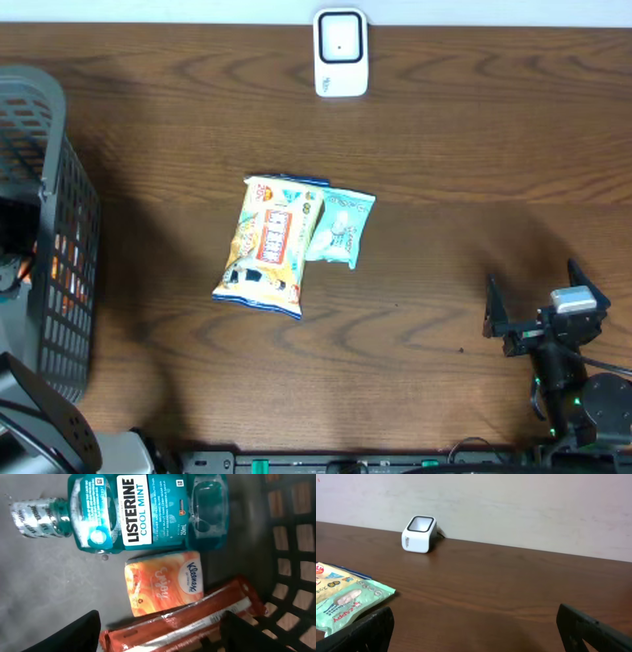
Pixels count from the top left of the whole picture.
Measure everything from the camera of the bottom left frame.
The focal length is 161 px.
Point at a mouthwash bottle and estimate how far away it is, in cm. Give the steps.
Location: (148, 511)
Endpoints: (12, 513), (227, 513)
Size in pixels = 227 − 12 = 215 px
Physical size ≈ 17.6 cm
Depth = focal length × physical size ÷ size in pixels = 161 × 17.6 ÷ 215 = 13.2 cm
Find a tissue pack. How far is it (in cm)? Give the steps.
Location: (165, 582)
Endpoints: (127, 589), (202, 574)
Size in pixels = √((202 − 127)² + (589 − 574)²) = 76 px
Physical size ≈ 7.4 cm
Depth = focal length × physical size ÷ size in pixels = 161 × 7.4 ÷ 76 = 15.7 cm
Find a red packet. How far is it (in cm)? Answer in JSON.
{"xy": [188, 617], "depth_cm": 16.2}
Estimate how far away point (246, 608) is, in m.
0.170
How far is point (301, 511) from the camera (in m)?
0.143
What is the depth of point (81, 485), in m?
0.117
